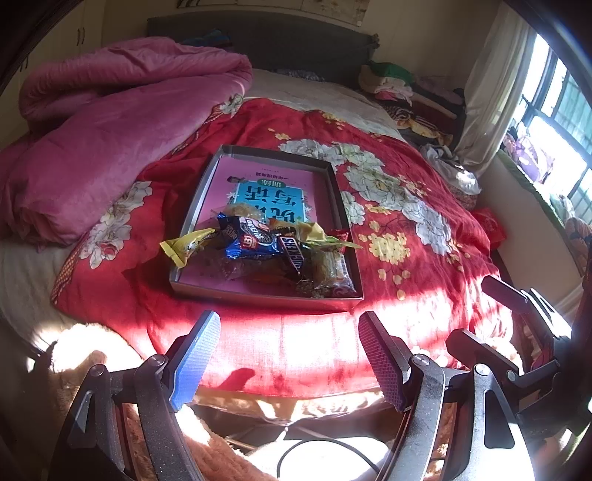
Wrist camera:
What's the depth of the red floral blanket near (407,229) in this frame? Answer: Approximately 385 millimetres.
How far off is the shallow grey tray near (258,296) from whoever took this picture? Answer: Approximately 235 millimetres.
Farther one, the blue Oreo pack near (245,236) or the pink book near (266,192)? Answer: The pink book.
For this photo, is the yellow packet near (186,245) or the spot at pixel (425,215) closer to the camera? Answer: The yellow packet near (186,245).
